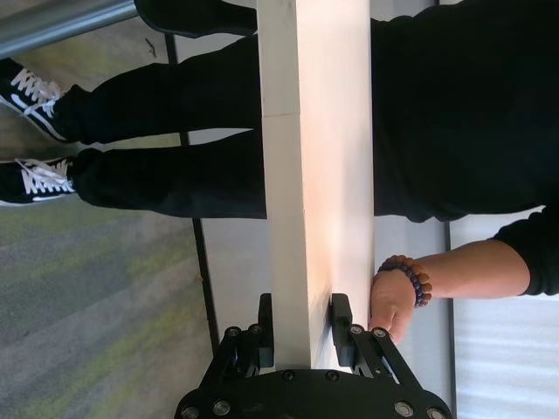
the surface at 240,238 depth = 1.45 meters.
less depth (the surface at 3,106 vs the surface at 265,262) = The surface at 3,106.
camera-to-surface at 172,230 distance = 1.36 meters.
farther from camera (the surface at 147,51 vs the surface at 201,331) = The surface at 201,331.
